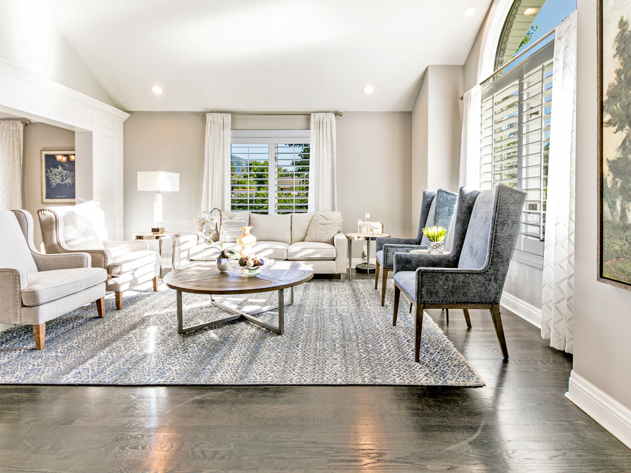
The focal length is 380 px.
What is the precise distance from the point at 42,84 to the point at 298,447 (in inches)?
185

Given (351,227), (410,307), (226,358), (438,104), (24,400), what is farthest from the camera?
(351,227)

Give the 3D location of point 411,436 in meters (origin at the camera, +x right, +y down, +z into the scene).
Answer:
(0.41, 0.85, 1.60)

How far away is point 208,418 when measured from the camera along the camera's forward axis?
5.78 feet

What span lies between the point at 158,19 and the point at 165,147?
2114mm

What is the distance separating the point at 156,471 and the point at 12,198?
6.27 meters

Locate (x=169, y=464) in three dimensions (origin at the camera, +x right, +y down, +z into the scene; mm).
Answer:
(-554, 866, 1463)

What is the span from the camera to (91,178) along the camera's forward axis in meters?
5.22

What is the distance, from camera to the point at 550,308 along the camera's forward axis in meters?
2.69

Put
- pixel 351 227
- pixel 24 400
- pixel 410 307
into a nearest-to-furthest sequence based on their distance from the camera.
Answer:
pixel 24 400
pixel 410 307
pixel 351 227

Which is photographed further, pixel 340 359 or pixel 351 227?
pixel 351 227

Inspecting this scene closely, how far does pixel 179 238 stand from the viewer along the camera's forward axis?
5.03 meters

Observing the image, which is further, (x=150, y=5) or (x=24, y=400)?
(x=150, y=5)

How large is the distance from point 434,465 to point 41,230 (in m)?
3.71

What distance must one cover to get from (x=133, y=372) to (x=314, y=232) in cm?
338

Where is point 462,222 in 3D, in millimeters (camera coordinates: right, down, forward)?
(1138, -107, 2898)

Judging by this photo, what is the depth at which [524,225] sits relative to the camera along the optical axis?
3384mm

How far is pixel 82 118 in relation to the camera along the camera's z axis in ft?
16.4

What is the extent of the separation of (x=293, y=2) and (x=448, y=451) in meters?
4.23

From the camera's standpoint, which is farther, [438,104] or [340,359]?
[438,104]

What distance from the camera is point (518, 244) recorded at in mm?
3463

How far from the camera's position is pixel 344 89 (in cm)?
532

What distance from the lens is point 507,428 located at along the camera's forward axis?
5.41 ft
